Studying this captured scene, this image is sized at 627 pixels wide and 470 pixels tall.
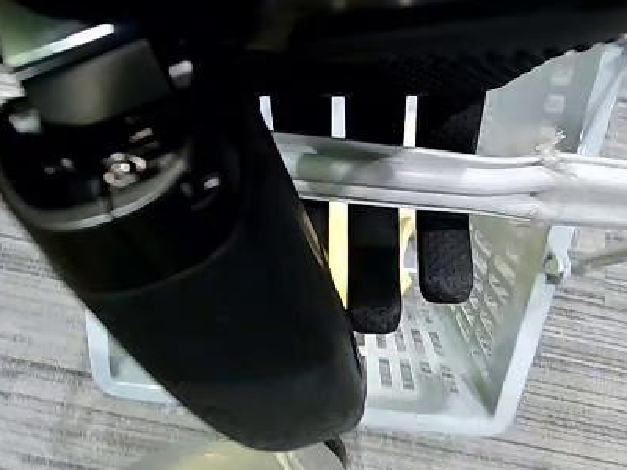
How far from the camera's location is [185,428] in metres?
0.57

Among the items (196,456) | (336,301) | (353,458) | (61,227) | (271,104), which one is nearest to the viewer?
(61,227)

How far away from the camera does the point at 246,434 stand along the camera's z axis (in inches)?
3.63

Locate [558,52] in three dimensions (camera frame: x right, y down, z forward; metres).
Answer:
(0.032, -0.024, 0.060)

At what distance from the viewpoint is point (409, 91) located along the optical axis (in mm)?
80

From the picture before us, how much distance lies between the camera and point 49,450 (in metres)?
0.56

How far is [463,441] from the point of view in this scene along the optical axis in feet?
1.88

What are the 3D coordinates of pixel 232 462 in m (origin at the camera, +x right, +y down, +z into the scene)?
(-0.031, 0.089, 0.184)

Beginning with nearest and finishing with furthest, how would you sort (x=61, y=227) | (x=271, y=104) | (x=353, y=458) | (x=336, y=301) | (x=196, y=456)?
(x=61, y=227)
(x=336, y=301)
(x=271, y=104)
(x=196, y=456)
(x=353, y=458)

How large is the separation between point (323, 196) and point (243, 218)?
49 mm

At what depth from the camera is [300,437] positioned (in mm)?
98

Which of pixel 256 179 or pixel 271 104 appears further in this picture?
pixel 271 104

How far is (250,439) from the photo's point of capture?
0.10m

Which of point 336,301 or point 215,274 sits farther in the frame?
point 336,301

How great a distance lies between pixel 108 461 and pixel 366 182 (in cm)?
58.6

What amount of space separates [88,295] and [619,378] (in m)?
0.71

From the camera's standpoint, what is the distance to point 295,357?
0.262 ft

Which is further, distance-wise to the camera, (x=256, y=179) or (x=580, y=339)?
(x=580, y=339)

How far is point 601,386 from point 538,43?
679 millimetres

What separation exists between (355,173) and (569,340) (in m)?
0.63

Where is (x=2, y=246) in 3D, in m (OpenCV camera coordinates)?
(-0.402, 0.016, 0.639)

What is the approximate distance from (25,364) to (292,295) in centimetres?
64.1

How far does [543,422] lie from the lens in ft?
1.90
